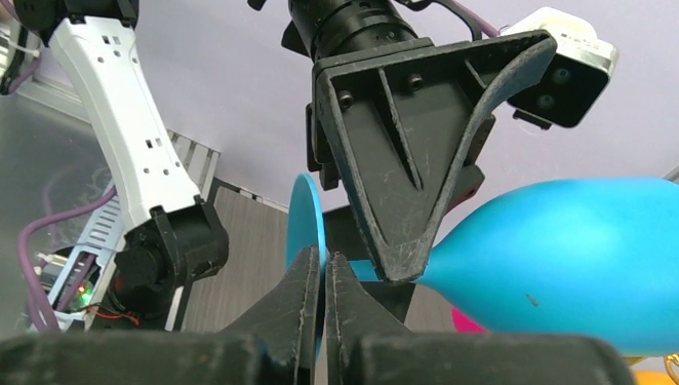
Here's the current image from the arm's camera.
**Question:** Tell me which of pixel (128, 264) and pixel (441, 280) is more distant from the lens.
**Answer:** Pixel (128, 264)

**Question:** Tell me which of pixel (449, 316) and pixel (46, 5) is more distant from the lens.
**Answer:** Pixel (449, 316)

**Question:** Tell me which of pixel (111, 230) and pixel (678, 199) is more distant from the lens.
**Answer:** Pixel (111, 230)

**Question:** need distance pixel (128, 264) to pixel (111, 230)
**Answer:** 14.7 centimeters

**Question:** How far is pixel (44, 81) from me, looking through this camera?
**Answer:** 63.3 centimeters

